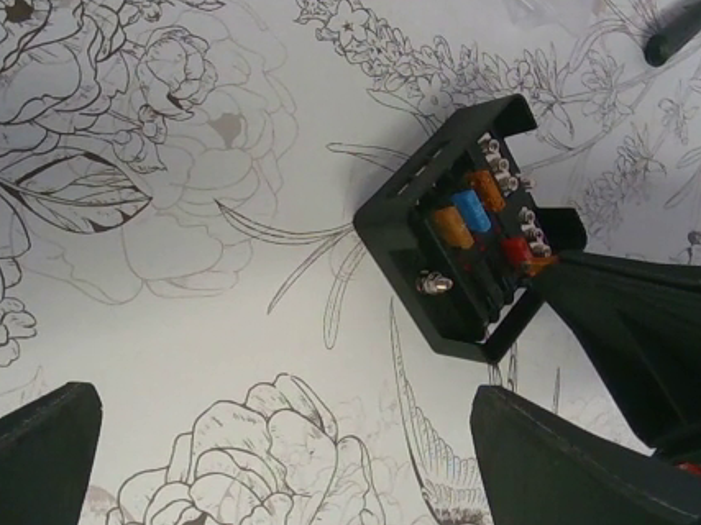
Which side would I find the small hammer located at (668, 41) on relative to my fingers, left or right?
right
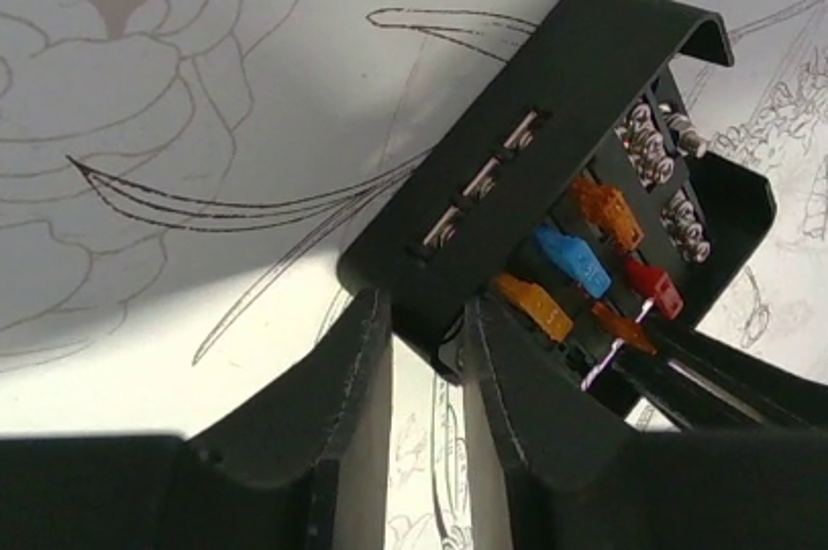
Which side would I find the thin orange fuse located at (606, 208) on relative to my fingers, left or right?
right
